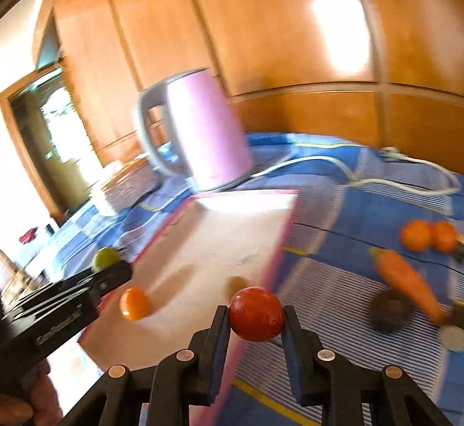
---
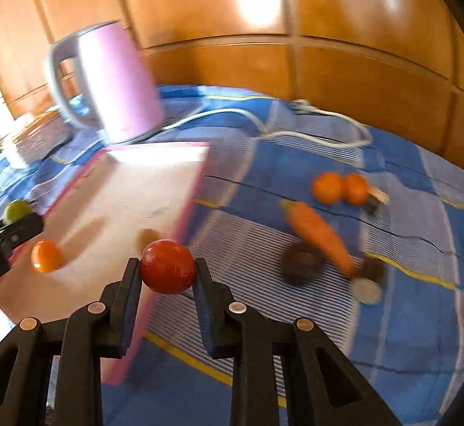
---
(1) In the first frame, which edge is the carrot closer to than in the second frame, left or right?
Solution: Right
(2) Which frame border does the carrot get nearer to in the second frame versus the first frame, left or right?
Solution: Left
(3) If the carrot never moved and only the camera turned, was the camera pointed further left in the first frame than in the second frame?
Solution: Yes
